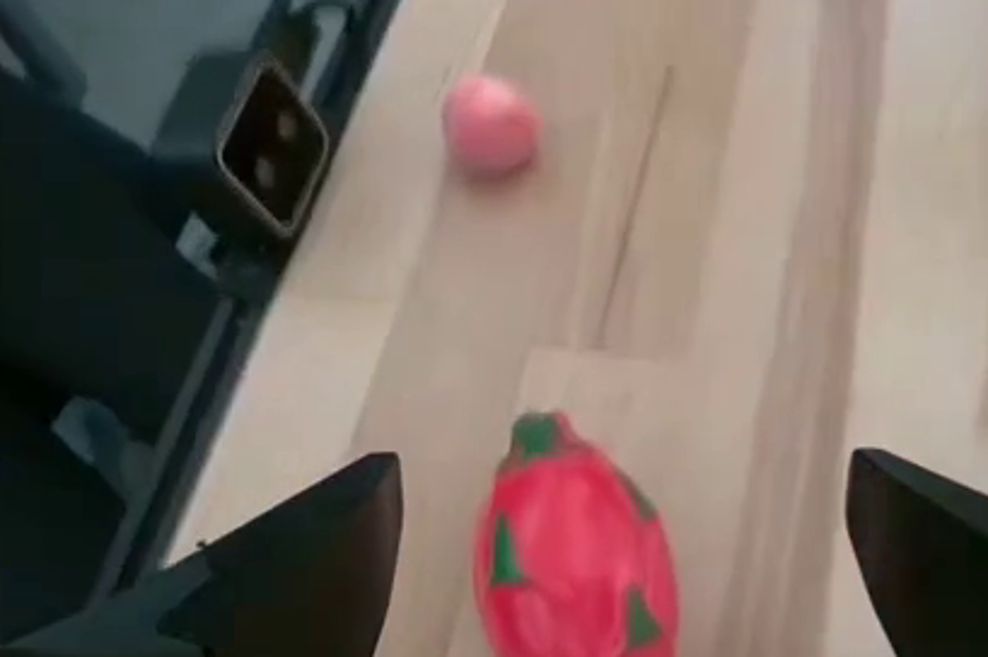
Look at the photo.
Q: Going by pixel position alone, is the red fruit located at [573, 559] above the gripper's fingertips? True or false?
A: False.
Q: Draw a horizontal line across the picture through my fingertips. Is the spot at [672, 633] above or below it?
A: Below.
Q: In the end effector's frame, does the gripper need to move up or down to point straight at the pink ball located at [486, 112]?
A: Up.
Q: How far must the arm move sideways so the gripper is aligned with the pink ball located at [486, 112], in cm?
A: Left by 2.9 centimetres.
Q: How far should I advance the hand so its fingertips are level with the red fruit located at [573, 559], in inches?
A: 1.8 inches.
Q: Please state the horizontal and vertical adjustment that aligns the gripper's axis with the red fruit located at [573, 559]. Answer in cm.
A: Left by 0.4 centimetres, then down by 4.6 centimetres.
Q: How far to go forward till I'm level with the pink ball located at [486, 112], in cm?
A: 16.4 centimetres.
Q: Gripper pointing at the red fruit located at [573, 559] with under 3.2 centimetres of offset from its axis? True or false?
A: False.
